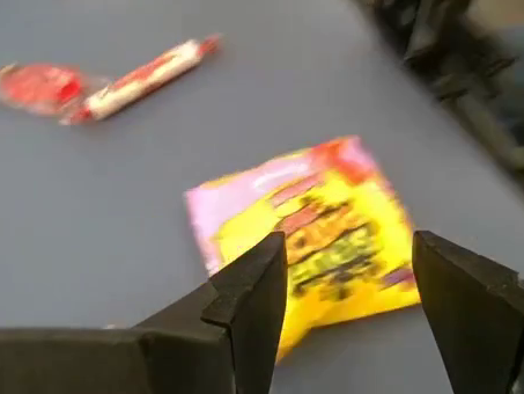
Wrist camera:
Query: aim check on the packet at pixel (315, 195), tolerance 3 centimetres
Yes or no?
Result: Yes
